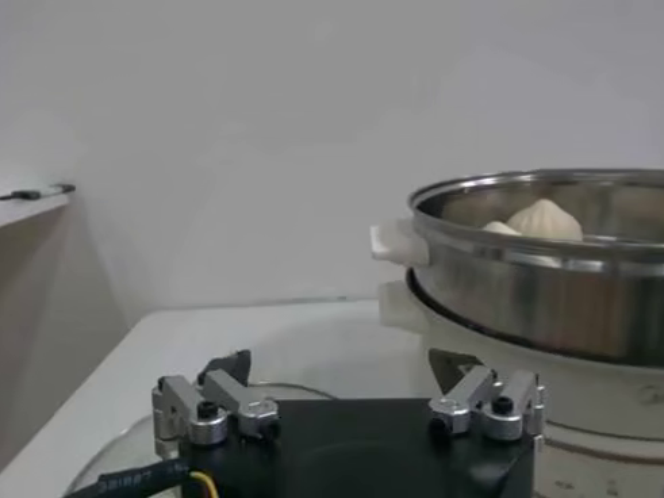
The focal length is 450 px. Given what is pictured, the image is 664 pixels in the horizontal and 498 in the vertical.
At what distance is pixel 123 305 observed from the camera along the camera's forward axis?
0.742 metres

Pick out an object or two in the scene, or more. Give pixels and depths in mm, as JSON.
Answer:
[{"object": "steamer", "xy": [584, 271], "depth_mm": 255}]

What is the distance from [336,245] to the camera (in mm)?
711

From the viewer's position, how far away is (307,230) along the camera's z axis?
2.308 ft

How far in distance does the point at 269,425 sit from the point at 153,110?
24.20 inches

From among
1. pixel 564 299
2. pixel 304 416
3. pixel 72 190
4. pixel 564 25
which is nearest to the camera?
pixel 304 416

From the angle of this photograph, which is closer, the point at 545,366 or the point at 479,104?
the point at 545,366

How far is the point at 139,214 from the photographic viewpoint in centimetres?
69.8

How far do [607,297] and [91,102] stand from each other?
694 millimetres

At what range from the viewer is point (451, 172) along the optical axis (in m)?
0.674

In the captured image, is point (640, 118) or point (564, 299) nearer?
point (564, 299)

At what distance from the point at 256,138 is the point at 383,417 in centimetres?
56.4

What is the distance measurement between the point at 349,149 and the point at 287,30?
18.6cm

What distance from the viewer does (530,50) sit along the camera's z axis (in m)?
0.621

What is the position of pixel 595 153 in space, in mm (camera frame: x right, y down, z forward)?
(387, -140, 661)

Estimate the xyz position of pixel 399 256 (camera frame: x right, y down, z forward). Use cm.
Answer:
(5.3, 0.6, 35.5)

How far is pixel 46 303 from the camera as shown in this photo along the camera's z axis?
74.1 centimetres

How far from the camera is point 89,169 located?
67.7 cm
